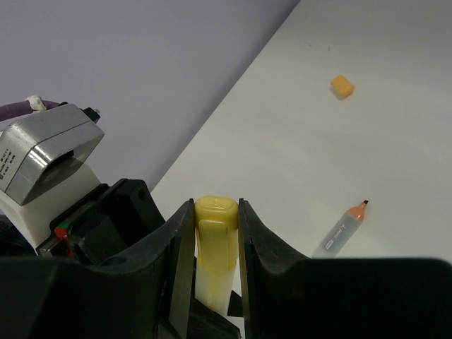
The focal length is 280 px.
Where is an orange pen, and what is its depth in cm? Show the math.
Position in the image: (333, 243)
Endpoints: (335, 224), (350, 237)
Size in pixels = √((350 - 335)² + (237 - 224)²) = 20 px
Real size ≈ 2.4 cm
Distance from the camera = focal length · real size / size in pixels = 280 · 2.4 / 20 = 33.6 cm
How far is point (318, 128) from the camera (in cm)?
46.7
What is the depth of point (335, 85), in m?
0.469
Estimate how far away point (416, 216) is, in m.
0.328
